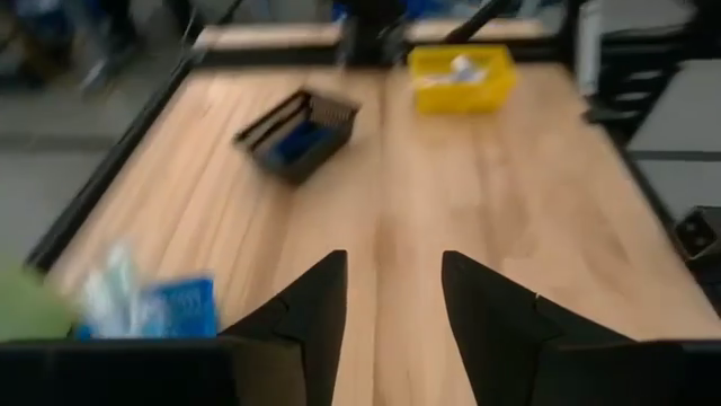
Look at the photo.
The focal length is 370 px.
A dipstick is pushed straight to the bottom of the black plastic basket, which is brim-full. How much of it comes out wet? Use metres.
0.040
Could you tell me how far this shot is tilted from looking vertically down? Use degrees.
41
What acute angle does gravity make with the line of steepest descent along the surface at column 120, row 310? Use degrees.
73
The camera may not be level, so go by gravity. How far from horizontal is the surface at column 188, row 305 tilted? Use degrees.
35
